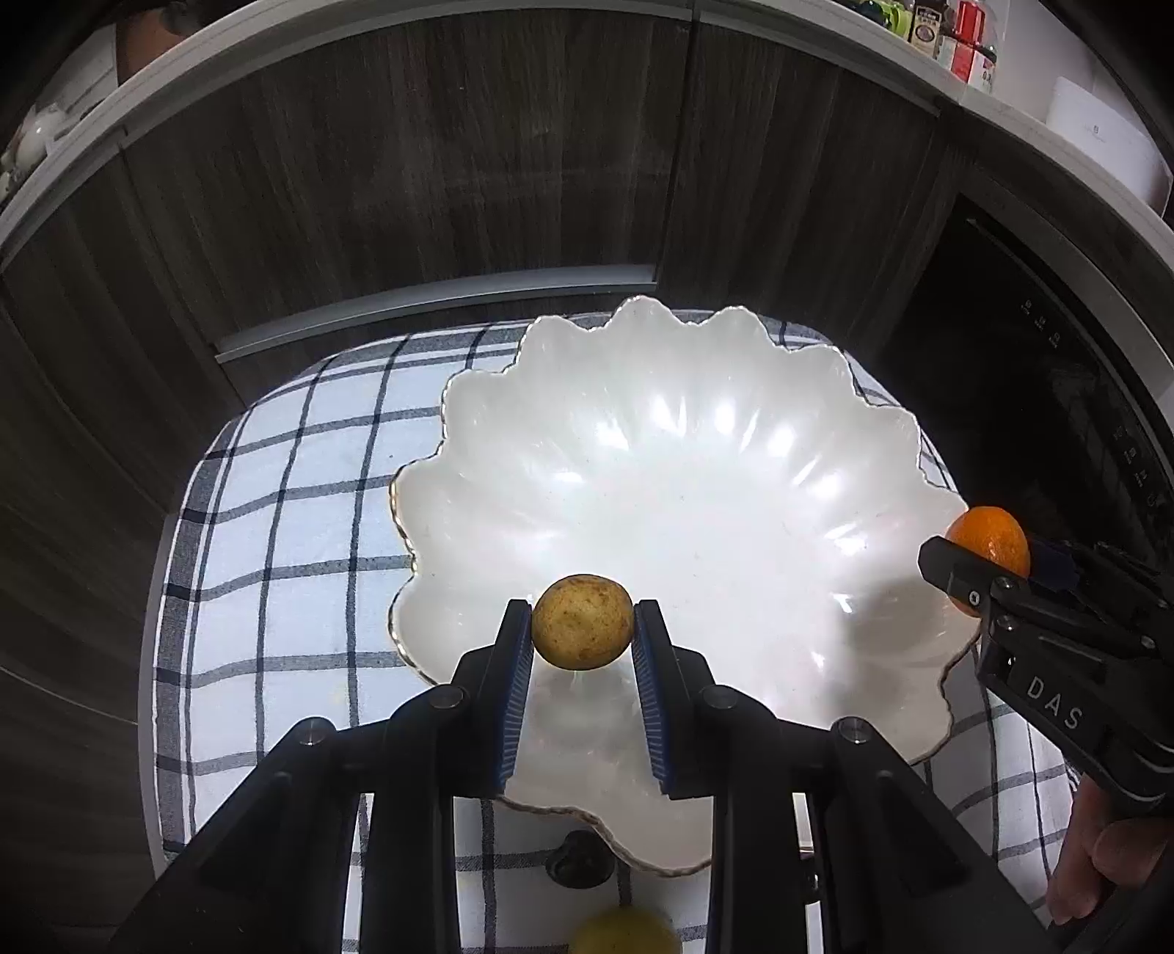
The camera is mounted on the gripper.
**Tell me how far it is between the blue-and-white checked cloth at 293,514 and the white scalloped bowl at 698,470. [millimetres] A rough figure will do.**
The distance of the blue-and-white checked cloth at 293,514 from the white scalloped bowl at 698,470 is about 253 mm.

**need width of the small brown-yellow fruit at 582,621
[millimetres] A rough figure will do.**
The estimated width of the small brown-yellow fruit at 582,621 is 26 mm.

**Compute the depth of the small brown-yellow fruit at 582,621 in camera coordinates. [millimetres] A rough figure will do.**
Measured from the camera, the small brown-yellow fruit at 582,621 is 106 mm away.

